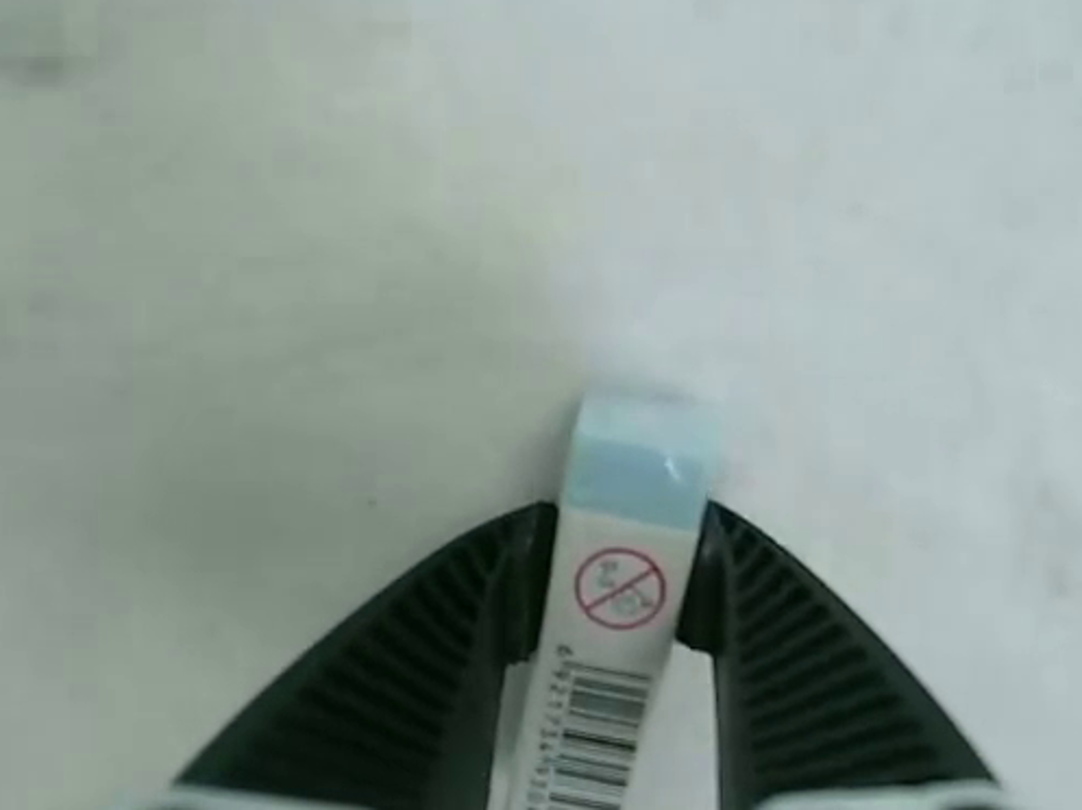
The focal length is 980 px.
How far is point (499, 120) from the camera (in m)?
0.129
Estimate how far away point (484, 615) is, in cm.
10.8
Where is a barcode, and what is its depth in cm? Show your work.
Location: (593, 717)
Edge pixels: (543, 754), (630, 773)
Size in the image = √((630 − 543)² + (773 − 754)²) = 89 px
Actual size ≈ 1.2 cm
Distance from the camera = focal length × actual size / size in the image = 980 × 1.2 / 89 = 13.2 cm
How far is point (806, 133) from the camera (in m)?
0.126
